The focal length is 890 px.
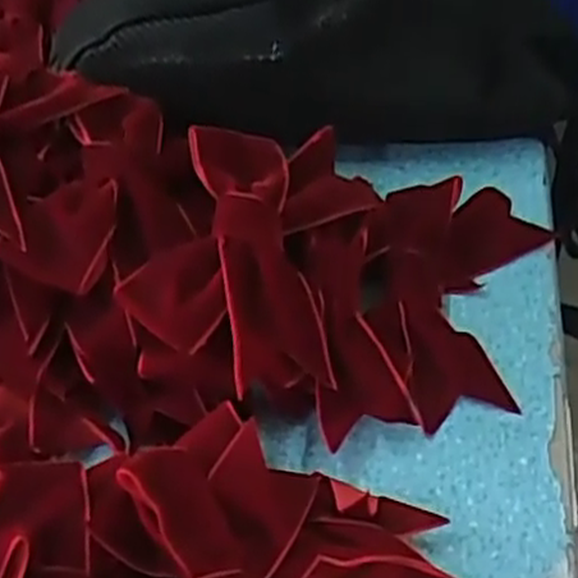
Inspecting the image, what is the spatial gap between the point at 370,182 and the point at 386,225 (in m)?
0.07

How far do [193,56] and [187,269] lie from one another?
0.453 feet

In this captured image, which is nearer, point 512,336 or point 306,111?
point 512,336

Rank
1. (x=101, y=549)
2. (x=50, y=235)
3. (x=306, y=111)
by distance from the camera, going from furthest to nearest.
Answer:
(x=306, y=111) → (x=50, y=235) → (x=101, y=549)

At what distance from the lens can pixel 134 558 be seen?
0.30 m

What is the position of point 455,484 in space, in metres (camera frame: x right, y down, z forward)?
(0.067, 0.078, 0.350)

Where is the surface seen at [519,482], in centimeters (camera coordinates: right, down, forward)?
(9.2, 7.7, 34.7)

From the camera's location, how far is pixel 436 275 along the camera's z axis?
407mm

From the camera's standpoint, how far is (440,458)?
357mm

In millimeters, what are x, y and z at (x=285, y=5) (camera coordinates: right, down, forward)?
(-1, -134, 434)

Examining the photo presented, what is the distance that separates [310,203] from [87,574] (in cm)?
17.5

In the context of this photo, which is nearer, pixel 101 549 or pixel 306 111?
pixel 101 549

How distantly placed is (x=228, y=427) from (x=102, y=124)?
0.15 metres

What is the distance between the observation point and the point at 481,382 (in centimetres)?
37.2

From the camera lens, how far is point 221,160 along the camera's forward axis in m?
0.38

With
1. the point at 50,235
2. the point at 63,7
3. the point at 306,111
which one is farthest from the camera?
the point at 63,7

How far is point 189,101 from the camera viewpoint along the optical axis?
1.537 feet

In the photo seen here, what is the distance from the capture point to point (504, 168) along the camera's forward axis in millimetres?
462

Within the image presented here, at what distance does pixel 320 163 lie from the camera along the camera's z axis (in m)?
0.42

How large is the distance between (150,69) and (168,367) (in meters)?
0.18

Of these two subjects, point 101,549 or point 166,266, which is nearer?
point 101,549

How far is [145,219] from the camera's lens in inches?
14.14
